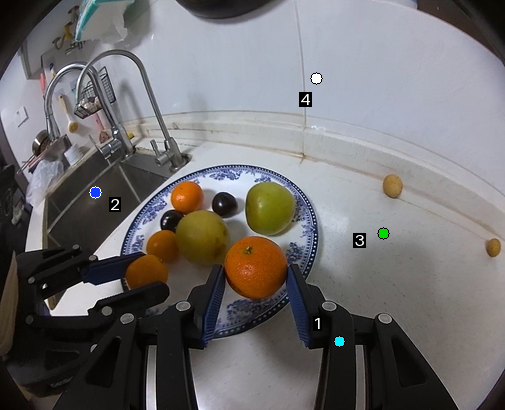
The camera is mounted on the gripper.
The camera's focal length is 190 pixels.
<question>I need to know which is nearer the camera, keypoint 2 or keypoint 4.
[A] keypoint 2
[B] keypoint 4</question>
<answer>B</answer>
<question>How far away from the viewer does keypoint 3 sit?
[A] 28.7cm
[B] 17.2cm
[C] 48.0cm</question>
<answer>B</answer>
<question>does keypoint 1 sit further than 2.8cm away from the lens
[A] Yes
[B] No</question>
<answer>A</answer>
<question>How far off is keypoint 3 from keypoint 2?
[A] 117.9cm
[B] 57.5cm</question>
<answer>B</answer>
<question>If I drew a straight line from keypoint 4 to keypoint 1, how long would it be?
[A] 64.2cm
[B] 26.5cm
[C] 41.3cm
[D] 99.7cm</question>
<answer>B</answer>
